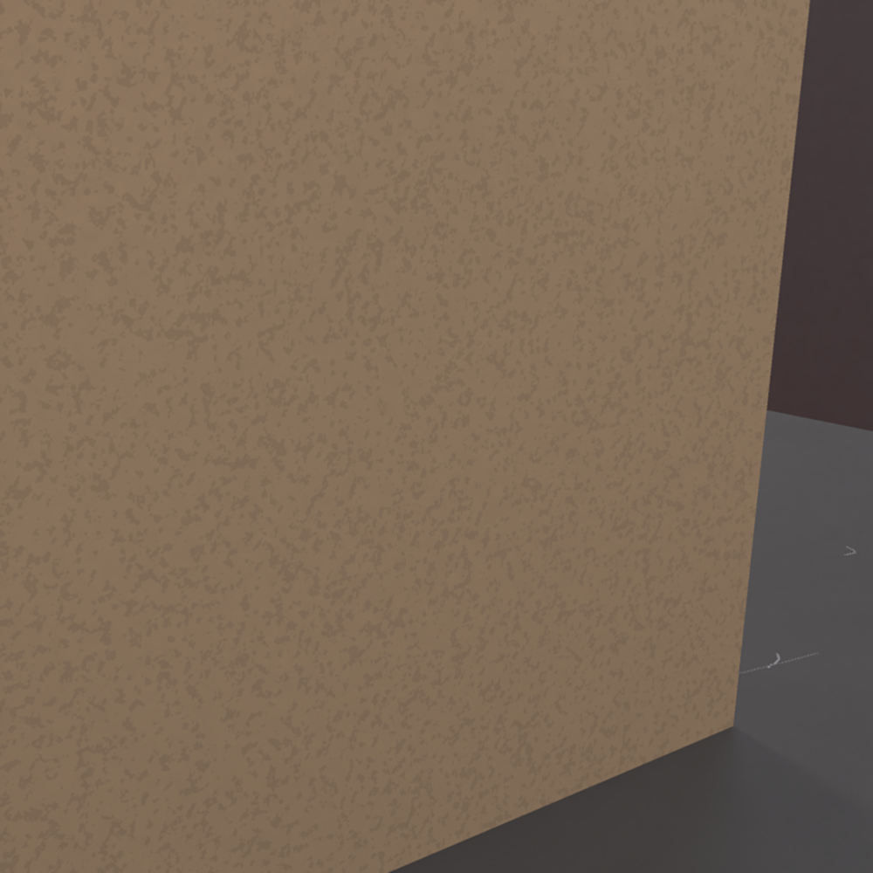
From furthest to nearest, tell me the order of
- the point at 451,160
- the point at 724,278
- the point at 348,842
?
the point at 724,278, the point at 348,842, the point at 451,160

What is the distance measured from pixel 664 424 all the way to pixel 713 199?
0.129 ft

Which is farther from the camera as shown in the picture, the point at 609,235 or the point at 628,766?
the point at 628,766

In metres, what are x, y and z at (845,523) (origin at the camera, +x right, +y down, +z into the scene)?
(0.101, 0.022, 0.486)

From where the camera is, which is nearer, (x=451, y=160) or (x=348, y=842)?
(x=451, y=160)

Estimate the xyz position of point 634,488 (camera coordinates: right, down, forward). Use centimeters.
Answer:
(3.4, 0.9, 33.8)

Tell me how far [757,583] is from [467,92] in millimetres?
193

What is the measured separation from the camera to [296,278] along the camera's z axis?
0.901 feet

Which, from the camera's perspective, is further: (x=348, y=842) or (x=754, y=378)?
(x=754, y=378)

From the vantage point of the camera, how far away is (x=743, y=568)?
366 mm

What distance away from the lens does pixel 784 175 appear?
13.49 inches

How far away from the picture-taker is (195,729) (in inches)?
11.21

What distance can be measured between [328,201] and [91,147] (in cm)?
4.0

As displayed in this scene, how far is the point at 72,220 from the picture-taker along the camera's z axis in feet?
0.812

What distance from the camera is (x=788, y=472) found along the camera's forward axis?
1.708 ft

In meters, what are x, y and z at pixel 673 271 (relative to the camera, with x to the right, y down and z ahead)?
(0.040, -0.028, 0.329)

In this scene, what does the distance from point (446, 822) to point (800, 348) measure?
2309 millimetres

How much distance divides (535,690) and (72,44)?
0.476 ft

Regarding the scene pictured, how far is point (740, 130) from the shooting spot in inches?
13.04

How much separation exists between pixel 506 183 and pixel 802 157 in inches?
89.91

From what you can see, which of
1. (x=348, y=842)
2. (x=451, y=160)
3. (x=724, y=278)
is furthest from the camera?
(x=724, y=278)

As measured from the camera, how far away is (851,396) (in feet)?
8.406

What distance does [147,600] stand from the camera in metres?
0.272
